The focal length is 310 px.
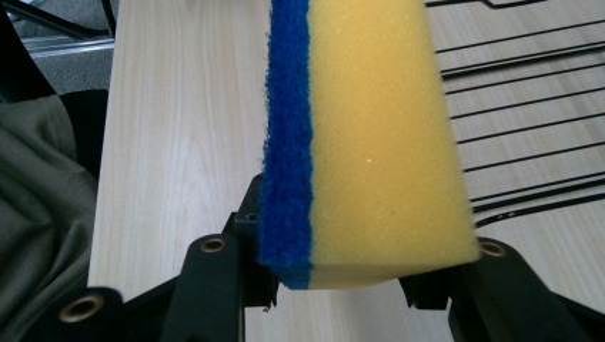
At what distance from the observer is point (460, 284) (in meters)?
0.068

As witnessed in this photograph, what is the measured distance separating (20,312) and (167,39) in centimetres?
26.5

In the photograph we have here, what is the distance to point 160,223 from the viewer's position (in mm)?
208

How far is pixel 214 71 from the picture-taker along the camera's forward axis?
10.26 inches

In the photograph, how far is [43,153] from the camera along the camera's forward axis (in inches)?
11.84

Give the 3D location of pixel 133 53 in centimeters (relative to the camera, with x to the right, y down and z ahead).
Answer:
(-14.9, -10.4, 27.2)

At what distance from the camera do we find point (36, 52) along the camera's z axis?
1.179m

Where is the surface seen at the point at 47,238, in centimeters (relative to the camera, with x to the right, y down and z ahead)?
(-22.9, 6.1, 27.7)

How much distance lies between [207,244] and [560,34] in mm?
331

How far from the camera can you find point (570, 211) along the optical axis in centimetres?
20.1

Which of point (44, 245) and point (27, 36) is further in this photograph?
point (27, 36)

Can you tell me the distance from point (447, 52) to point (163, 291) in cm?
27.5

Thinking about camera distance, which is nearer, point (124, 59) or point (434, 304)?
point (434, 304)

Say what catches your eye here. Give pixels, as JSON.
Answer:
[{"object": "sponge", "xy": [363, 134]}]

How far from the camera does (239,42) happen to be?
27.3 cm

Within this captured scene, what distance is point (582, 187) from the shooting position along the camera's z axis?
0.208 meters

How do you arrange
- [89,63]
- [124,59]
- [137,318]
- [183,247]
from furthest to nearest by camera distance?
[89,63] → [124,59] → [183,247] → [137,318]

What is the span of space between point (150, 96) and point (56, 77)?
1.207 metres
